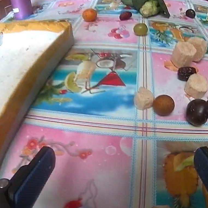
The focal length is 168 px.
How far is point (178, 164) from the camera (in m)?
0.139
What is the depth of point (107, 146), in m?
0.151
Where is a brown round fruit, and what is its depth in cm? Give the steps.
Location: (163, 104)
Edge pixels: (152, 105), (174, 105)
Span in pixels = 174 - 152 = 22 px
Actual span ≈ 2.3 cm
Depth = focal length · actual span / span in pixels = 168 · 2.3 / 22 = 17.6 cm
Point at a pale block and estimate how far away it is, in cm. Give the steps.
Location: (143, 98)
Edge pixels: (138, 109), (148, 89)
Span in pixels = √((148 - 138)² + (109 - 89)²) = 22 px
Actual span ≈ 2.3 cm
Depth = focal length · actual span / span in pixels = 168 · 2.3 / 22 = 17.6 cm
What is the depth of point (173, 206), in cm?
11.3
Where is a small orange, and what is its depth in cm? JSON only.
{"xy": [89, 14], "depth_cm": 32.3}
